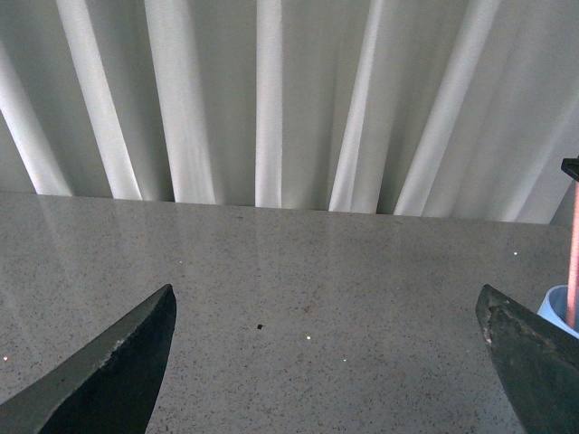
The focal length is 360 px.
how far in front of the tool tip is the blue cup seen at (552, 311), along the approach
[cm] Approx. 16 centimetres.
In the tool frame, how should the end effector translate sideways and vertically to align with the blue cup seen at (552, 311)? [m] Right: 0.23 metres, down: 0.16 metres.
